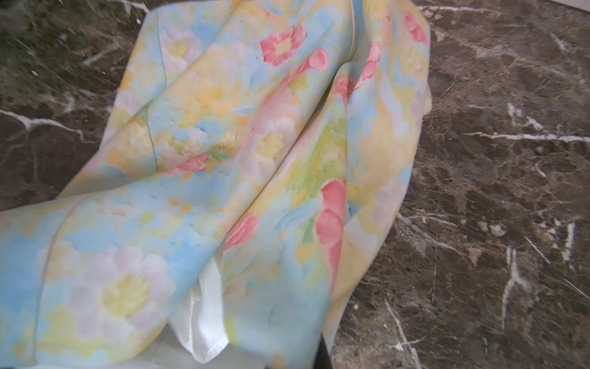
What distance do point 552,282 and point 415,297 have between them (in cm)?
13.4

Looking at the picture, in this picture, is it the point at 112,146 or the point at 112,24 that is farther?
the point at 112,24

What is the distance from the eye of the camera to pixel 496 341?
0.631ft

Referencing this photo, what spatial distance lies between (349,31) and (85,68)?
0.935ft

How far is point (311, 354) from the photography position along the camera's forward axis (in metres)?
0.07

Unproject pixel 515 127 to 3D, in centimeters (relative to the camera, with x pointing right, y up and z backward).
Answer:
(24.6, 6.0, -24.8)

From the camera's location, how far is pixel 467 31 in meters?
0.28

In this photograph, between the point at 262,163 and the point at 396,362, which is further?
the point at 396,362

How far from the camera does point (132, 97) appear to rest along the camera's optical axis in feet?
0.75

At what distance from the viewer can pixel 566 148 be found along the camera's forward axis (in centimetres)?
24.2

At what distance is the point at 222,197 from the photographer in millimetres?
146

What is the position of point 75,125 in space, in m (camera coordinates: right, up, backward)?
(-0.226, 0.057, -0.238)

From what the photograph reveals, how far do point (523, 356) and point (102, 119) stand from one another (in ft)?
1.48

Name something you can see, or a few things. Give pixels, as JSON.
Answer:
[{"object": "pastel blue-yellow floral cloth skirt", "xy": [221, 163]}]

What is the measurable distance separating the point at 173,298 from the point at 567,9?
1.762 feet

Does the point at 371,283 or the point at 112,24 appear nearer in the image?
the point at 371,283

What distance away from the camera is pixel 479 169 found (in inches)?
9.21

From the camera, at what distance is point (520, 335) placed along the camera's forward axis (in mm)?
194
